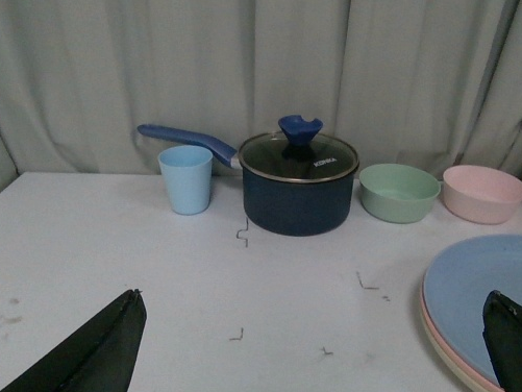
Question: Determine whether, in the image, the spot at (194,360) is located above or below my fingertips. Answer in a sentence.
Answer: In the image, the spot at (194,360) is below the fingertips.

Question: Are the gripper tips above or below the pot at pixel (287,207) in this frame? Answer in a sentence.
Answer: In the frame, the gripper tips are below the pot at pixel (287,207).

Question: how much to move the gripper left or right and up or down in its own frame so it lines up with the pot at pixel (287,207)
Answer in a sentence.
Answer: The alignment correction needed for the pot at pixel (287,207) in gripper coordinates is 1.7 centimetres right and 20.6 centimetres down.

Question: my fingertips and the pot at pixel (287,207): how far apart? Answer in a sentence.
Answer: The gap between the jaw tips and the pot at pixel (287,207) is about 44.6 centimetres.

